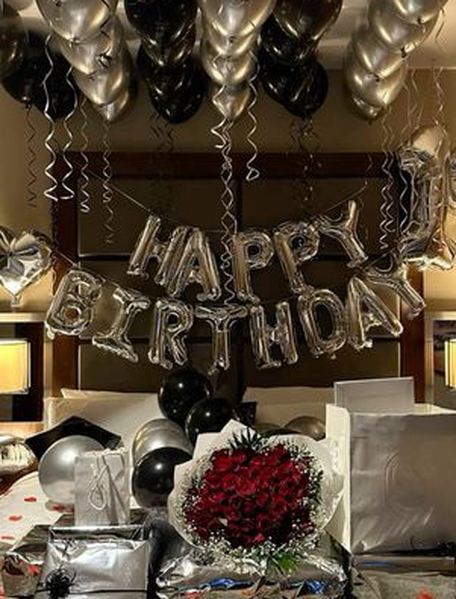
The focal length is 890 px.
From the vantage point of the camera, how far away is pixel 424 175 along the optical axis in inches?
137

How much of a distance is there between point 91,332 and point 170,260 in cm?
60

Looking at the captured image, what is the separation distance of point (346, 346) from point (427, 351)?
1.25ft

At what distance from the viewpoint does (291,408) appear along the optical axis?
11.8ft

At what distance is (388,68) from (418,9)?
32.5 inches

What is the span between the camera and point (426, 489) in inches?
81.0

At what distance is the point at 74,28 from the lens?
2609 mm

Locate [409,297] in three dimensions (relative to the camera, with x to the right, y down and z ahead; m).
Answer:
(0.74, -0.01, 3.59)

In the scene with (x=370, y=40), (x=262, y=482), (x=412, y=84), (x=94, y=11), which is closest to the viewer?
(x=262, y=482)

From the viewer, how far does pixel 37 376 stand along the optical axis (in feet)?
13.4

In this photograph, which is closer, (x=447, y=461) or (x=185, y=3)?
(x=447, y=461)

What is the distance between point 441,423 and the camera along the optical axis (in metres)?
2.06

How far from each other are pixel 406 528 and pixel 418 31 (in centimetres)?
161

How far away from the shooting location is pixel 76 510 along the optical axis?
2103 millimetres

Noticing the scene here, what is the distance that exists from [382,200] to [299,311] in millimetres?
780

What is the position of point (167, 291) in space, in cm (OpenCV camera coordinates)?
(-25, -3, 366)

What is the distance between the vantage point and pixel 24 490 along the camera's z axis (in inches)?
125

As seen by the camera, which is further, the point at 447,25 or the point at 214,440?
the point at 447,25

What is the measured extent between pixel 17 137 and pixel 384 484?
2.75 m

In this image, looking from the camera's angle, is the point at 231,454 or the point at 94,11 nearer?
the point at 231,454

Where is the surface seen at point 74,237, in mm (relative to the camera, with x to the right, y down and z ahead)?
(-706, -286, 4101)

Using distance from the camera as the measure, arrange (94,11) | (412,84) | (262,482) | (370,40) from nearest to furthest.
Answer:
(262,482) < (94,11) < (370,40) < (412,84)

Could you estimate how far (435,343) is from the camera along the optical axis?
161 inches
